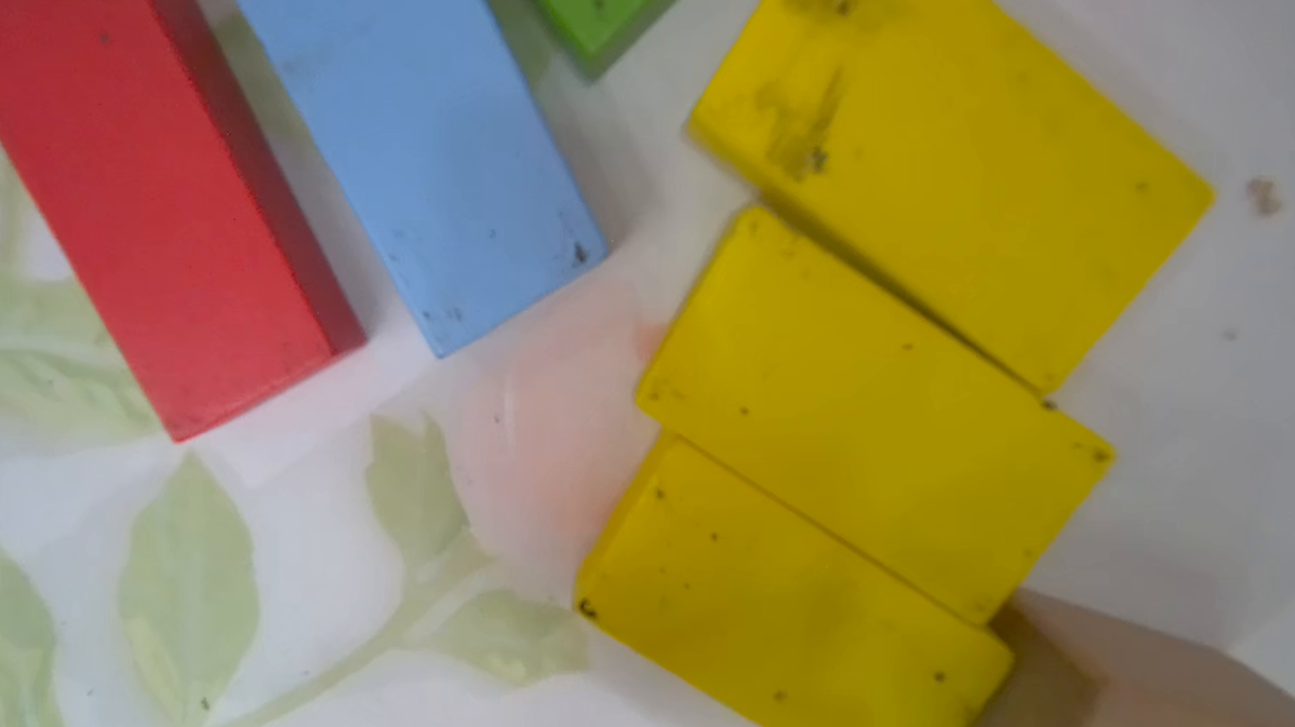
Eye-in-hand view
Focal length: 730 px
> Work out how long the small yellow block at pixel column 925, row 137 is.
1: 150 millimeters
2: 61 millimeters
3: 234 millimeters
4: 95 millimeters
2: 61 millimeters
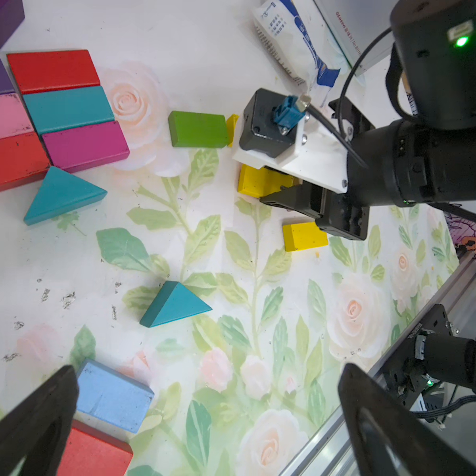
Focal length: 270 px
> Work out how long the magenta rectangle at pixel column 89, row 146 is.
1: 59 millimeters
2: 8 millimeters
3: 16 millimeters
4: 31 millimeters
1: 59 millimeters
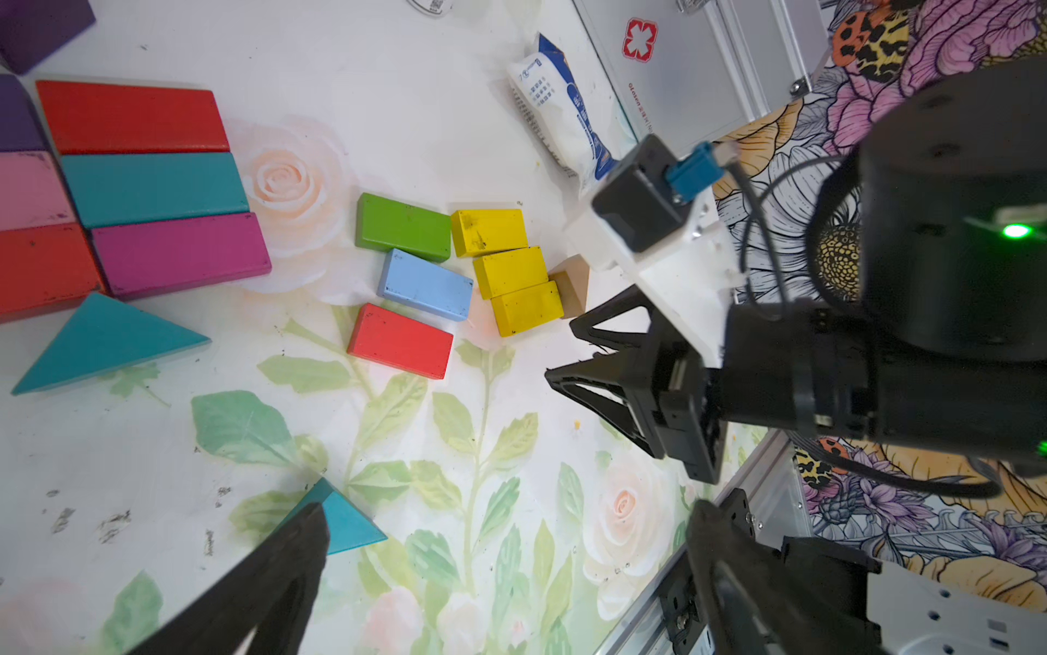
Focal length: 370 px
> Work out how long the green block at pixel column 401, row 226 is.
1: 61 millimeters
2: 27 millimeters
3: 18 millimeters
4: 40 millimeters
1: 61 millimeters
